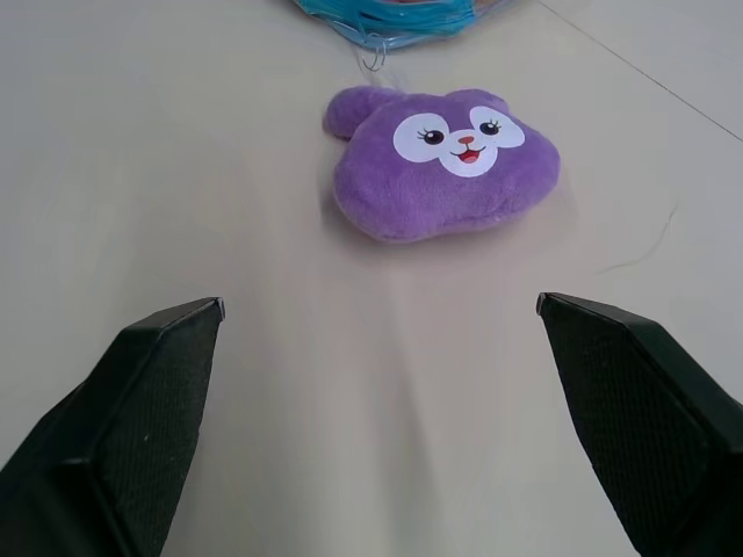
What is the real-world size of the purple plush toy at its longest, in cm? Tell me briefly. A ruler laid along the purple plush toy would read about 9.9 cm.
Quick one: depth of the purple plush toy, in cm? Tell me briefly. The purple plush toy sits 19.2 cm from the camera.
